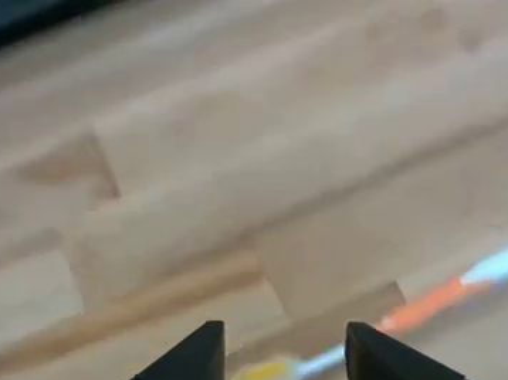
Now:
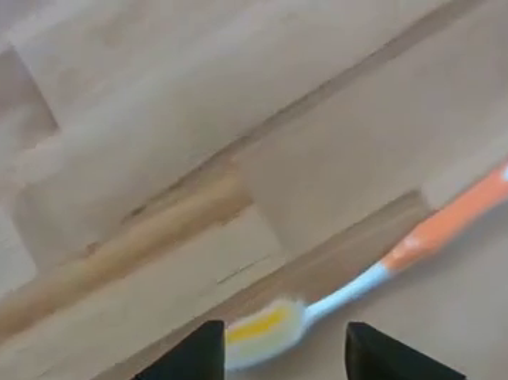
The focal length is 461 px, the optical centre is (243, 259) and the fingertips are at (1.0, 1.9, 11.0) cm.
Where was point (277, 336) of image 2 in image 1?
out of view
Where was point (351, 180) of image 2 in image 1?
[346, 268]
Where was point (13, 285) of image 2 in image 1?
[59, 317]
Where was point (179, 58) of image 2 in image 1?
[225, 157]
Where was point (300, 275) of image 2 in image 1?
[298, 338]
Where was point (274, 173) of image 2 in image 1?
[286, 254]
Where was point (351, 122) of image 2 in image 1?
[350, 223]
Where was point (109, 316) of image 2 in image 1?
[136, 353]
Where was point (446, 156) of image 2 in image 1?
[419, 259]
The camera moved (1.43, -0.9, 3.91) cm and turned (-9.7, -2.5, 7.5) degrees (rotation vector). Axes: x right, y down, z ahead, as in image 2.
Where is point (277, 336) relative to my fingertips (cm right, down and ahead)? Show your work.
Same point in image 1: out of view, so can't triangulate
Depth by eye ≈ 15.8 cm
Right of the camera = (x - centre x) * depth / focal length = (277 - 243) * 15.8 / 461 = 1.2 cm
Down from the camera = (y - centre y) * depth / focal length = (336 - 259) * 15.8 / 461 = 2.6 cm
Offset = (right, down, depth) - fingertips = (1.2, 2.6, 15.8) - (1.0, 1.9, 11.0) = (0.2, 0.7, 4.8) cm
Between the fingers? no
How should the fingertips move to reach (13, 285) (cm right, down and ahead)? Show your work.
Same point in image 1: (59, 317)
Lens distortion: small
Corrected for the turn = (59, 317) rotated by (9.7, 2.5, -7.5) degrees = (88, 260)
Shift in x = 88 - 13 = 75 px
Pixels from centre = 88 - 243 = -155 px
Depth = (focal length * move right - pixels from centre * move ahead) / shift = (461 * 1.43 - (-155) * 3.91) / 75 = (659.23 - (-606.05)) / 75 = 1265.28 / 75 = 16.9 cm
Right of the camera = (x - centre x) * depth / focal length = (13 - 243) * 16.9 / 461 = -8.4 cm
Down from the camera = (y - centre y) * depth / focal length = (285 - 259) * 16.9 / 461 = 1.0 cm
Offset = (right, down, depth) - fingertips = (-8.4, 1.0, 16.9) - (1.0, 1.9, 11.0) = (-9.4, -0.9, 5.9) cm
Between the fingers? no
